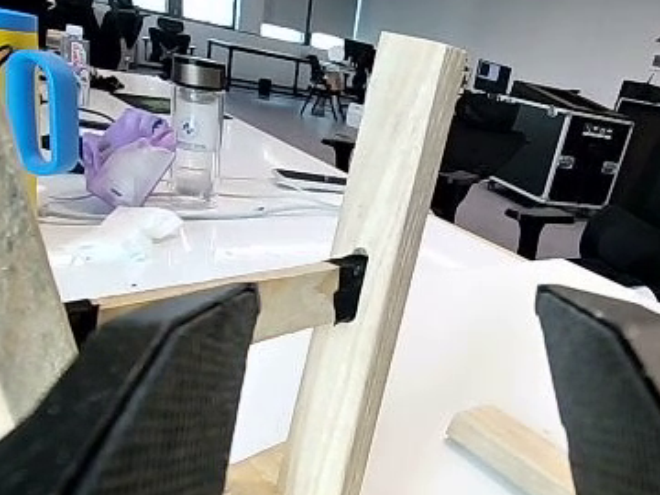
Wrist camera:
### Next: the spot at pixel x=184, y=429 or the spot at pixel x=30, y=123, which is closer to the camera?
the spot at pixel x=184, y=429

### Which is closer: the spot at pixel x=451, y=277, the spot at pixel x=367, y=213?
the spot at pixel x=367, y=213

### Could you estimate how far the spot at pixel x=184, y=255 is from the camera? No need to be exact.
61 centimetres

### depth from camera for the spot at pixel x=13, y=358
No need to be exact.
14 centimetres

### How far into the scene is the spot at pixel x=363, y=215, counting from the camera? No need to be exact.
23 centimetres

